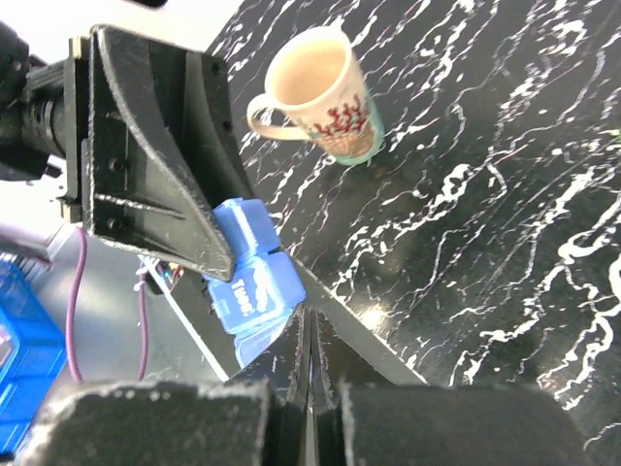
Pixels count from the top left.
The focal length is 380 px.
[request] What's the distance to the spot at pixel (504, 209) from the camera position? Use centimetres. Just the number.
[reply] 35
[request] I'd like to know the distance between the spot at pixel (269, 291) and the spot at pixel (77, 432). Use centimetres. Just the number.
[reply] 13
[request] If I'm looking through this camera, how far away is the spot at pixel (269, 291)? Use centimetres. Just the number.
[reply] 16
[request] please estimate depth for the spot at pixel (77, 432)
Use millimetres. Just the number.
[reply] 30
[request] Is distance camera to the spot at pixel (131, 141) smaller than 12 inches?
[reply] yep
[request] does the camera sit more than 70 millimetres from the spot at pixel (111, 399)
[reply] nope
